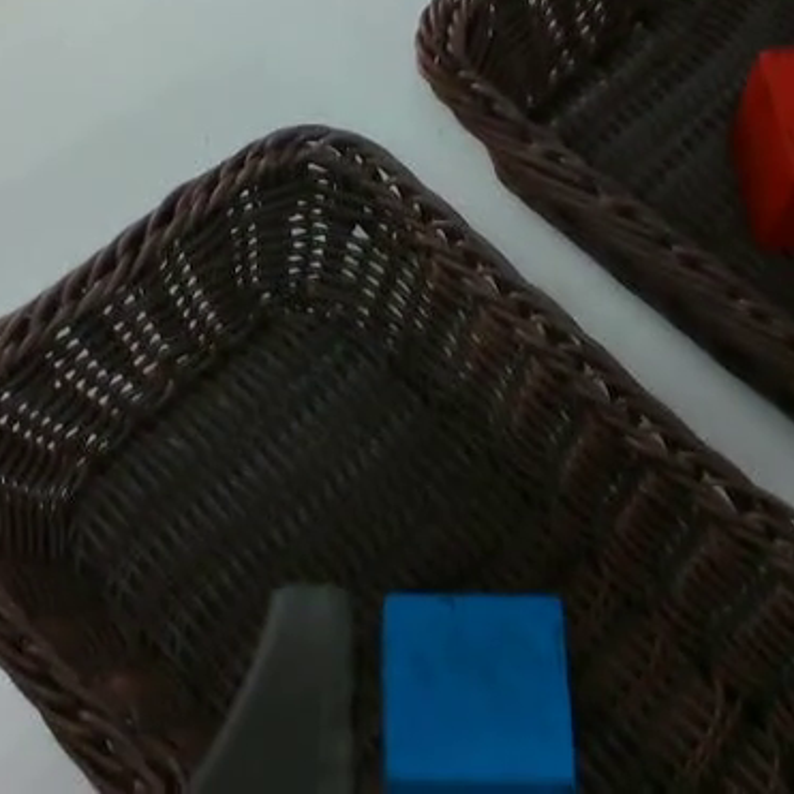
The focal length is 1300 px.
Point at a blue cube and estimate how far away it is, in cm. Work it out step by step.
Pixel: (474, 664)
Opposite edges: (384, 693), (568, 693)
Apparent size = 568 − 384 = 184 px
Real size ≈ 4.9 cm
Depth = focal length × real size / apparent size = 1300 × 4.9 / 184 = 34.6 cm
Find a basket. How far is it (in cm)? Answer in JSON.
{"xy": [298, 382], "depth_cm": 44.7}
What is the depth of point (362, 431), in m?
0.439
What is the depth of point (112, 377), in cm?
43.1
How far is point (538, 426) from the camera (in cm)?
41.7
